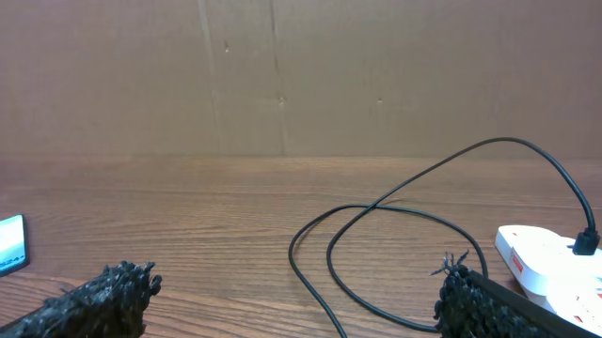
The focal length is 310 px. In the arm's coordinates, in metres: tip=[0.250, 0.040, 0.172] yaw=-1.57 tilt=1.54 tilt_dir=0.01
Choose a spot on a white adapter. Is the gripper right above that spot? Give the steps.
White adapter: at (559, 276)
Spot straight below the gripper: below the picture
Gap right in the picture ≈ 0.211 m
Gap up in the picture ≈ 0.123 m
Picture right, in the arm's axes = (cos(yaw), sin(yaw)) = (cos(-1.57), sin(-1.57)) = (0.001, -1.000)
Picture up, in the arm's axes = (-sin(yaw), cos(yaw)) = (1.000, 0.001)
Move = gap right × picture right + gap up × picture up = 0.211 × (0.001, -1.000) + 0.123 × (1.000, 0.001) = (0.123, -0.211) m
New position = tip + move = (0.250, 0.040) + (0.123, -0.211) = (0.373, -0.171) m
Length of the move = √(0.123² + (-0.211)²) = 0.244 m
Lined up (within 0.02 m)? 0.244 ≥ 0.02, so no
